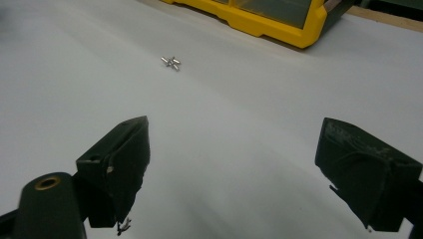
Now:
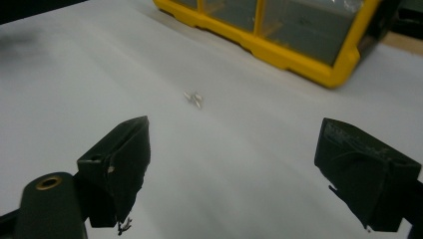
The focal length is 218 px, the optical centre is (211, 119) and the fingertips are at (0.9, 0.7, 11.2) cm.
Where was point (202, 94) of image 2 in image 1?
[180, 59]
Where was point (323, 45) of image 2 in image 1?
[294, 11]
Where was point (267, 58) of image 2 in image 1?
[243, 26]
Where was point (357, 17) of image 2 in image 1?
out of view
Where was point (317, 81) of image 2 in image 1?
[290, 43]
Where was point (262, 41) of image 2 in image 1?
[237, 10]
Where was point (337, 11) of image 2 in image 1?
out of view
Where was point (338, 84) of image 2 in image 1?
[310, 44]
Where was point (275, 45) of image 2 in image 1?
[250, 13]
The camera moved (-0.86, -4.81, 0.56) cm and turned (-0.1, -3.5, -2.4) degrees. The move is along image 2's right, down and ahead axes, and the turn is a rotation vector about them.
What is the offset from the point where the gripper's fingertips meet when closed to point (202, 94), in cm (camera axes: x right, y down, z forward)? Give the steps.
Same point in image 1: (180, 59)
Lens distortion: small
Corrected for the turn = (180, 59) rotated by (0.1, 3.5, 2.4) degrees = (196, 58)
Disparity in y = 58 - 94 = -36 px
Pixels from centre = 58 - 119 = -61 px
Depth = (focal length · move down - pixels from centre · move ahead) / disparity = (218 · (-4.81) - (-61) · 0.56) / (-36) = (-1048.58 - (-34.16)) / (-36) = -1014.42 / (-36) = 28.2 cm
Right of the camera = (x - centre x) · depth / focal length = (202 - 211) · 28.2 / 218 = -1.2 cm
Down from the camera = (y - centre y) · depth / focal length = (94 - 119) · 28.2 / 218 = -3.2 cm
Offset = (right, down, depth) - fingertips = (-1.2, -3.2, 28.2) - (0.9, 0.7, 11.2) = (-2.1, -3.9, 17.0) cm
Is that point where the fingertips would close? no
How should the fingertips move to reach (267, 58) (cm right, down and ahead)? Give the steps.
Same point in image 1: (243, 26)
Lens distortion: small
Corrected for the turn = (243, 26) rotated by (0.1, 3.5, 2.4) degrees = (261, 26)
Disparity in y = 26 - 58 = -32 px
Pixels from centre = 26 - 119 = -93 px
Depth = (focal length · move down - pixels from centre · move ahead) / disparity = (218 · (-4.81) - (-93) · 0.56) / (-32) = (-1048.58 - (-52.08)) / (-32) = -996.5 / (-32) = 31.1 cm
Right of the camera ≈ 8.2 cm
Down from the camera ≈ -8.8 cm
Offset = (right, down, depth) - fingertips = (8.2, -8.8, 31.1) - (0.9, 0.7, 11.2) = (7.3, -9.5, 19.9) cm
Is that point where the fingertips would close? no
